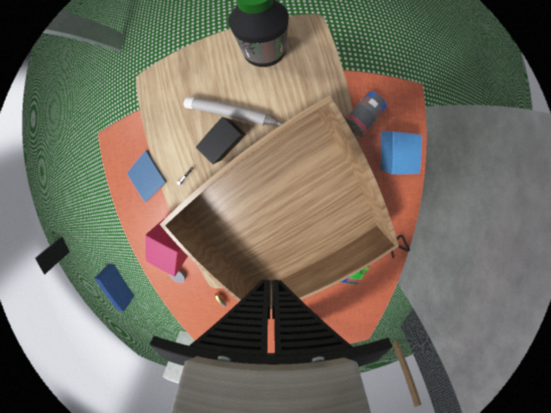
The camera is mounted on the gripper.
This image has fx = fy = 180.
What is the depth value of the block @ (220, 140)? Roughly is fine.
20 centimeters
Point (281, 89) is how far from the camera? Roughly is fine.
21 centimeters
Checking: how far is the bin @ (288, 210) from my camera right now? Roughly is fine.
27 centimeters
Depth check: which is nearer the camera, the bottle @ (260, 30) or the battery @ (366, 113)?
The bottle
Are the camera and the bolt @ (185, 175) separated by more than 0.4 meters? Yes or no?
No
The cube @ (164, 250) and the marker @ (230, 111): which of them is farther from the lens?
The cube
